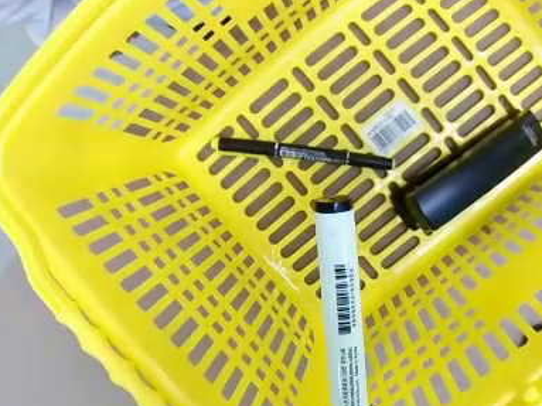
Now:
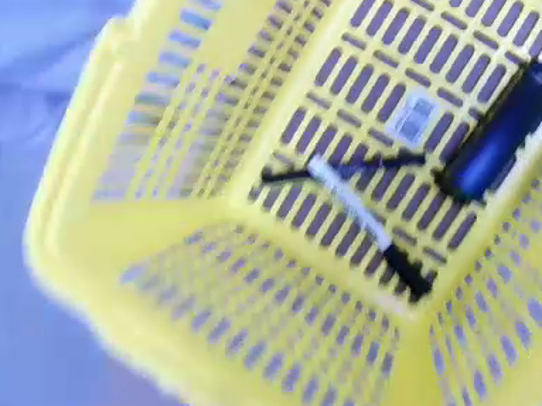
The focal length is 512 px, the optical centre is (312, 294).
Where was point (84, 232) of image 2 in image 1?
[37, 146]
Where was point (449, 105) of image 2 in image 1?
[429, 127]
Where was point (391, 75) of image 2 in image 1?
[383, 79]
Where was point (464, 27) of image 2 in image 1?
[470, 58]
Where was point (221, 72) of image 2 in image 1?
[231, 21]
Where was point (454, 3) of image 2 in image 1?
[469, 32]
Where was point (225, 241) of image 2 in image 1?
[163, 193]
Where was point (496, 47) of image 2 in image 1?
[492, 87]
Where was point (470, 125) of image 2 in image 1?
[442, 152]
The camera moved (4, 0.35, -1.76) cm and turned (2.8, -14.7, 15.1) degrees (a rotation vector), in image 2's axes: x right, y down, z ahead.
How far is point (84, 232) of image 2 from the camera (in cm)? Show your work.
Match in image 1: (37, 146)
Lens distortion: too large to triangulate
Depth ≈ 26.3 cm
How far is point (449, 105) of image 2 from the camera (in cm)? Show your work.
Match in image 1: (429, 127)
Lens distortion: too large to triangulate
Depth ≈ 35.0 cm
